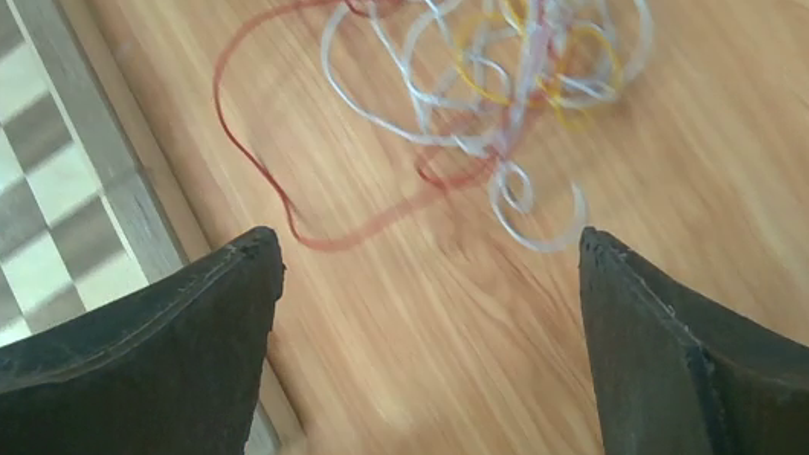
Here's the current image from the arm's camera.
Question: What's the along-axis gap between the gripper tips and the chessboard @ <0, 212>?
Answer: Approx. 10.0cm

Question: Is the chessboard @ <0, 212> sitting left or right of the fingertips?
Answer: Left

